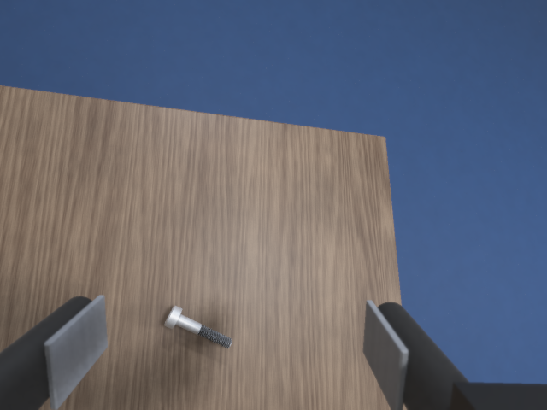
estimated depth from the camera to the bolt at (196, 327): 233 mm
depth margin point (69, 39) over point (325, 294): 705 mm
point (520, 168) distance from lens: 1415 mm
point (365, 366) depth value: 275 mm
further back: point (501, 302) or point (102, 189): point (501, 302)
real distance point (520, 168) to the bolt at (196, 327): 1609 mm
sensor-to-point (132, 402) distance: 220 mm
